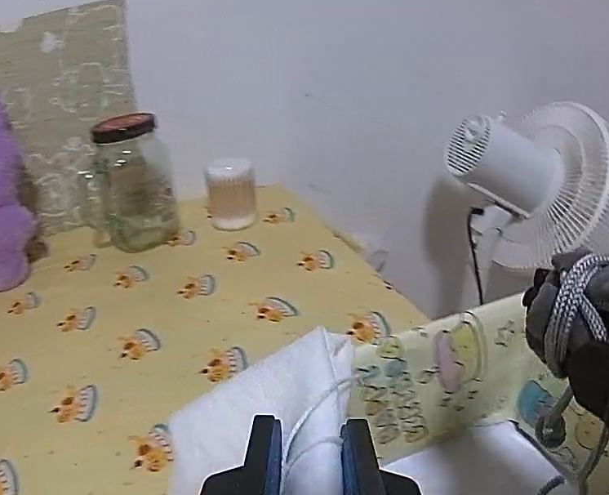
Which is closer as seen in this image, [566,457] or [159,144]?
[566,457]

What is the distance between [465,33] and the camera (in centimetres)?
72.1

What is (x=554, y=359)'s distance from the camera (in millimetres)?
132

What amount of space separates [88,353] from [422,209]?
60.9 cm

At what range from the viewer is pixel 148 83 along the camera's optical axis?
57.8 cm

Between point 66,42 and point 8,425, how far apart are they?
1.415 ft

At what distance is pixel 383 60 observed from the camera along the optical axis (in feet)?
2.27

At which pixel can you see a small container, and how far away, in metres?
(232, 192), 0.554 metres

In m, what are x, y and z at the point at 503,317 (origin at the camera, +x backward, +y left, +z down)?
(-0.246, -0.104, 0.035)

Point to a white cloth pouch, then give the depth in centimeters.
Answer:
(228, 422), 13.9 centimeters

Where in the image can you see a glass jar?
[136,189]

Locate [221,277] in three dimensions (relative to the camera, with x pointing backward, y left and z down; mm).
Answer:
(-475, 79, 28)

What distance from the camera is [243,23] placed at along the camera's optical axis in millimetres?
593

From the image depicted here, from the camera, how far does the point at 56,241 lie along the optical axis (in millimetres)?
576

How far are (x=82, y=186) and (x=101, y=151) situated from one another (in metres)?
0.13

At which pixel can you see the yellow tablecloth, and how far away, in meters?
(37, 351), 0.385 meters

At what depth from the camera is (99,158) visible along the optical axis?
49.3cm

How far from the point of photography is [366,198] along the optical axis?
78.1cm

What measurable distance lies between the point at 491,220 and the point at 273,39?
38.9 centimetres

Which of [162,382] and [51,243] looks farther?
[51,243]

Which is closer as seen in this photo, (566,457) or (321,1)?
(566,457)
